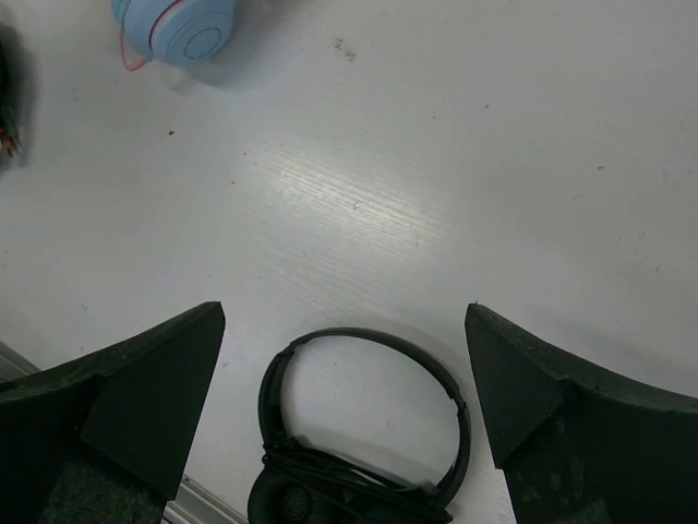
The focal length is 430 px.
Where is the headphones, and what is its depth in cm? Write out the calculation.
Pixel: (307, 485)
Edge pixels: (261, 425), (468, 425)
Size in pixels = 468 - 261 = 207 px
Real size ≈ 15.5 cm
Distance = focal length * real size / size in pixels = 430 * 15.5 / 207 = 32.2 cm
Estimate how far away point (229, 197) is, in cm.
36.3
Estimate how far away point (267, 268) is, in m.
0.352
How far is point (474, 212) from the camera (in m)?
0.304
